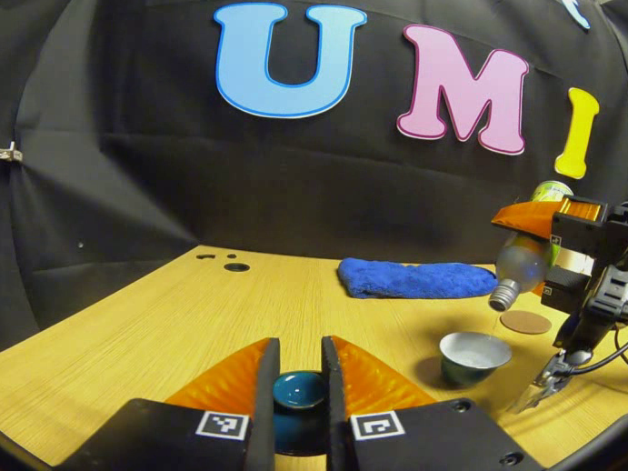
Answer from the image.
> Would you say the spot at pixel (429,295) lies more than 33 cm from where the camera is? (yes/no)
Yes.
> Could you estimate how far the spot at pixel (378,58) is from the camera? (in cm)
Depth: 51.7 cm.
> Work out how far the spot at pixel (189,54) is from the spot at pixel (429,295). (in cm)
Estimated: 77.8 cm.
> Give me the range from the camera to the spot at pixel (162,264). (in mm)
Maybe 679 mm.
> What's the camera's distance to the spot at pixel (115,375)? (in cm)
The camera is 19.5 cm from the spot at pixel (115,375).
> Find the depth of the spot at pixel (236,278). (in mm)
Close to 536 mm.
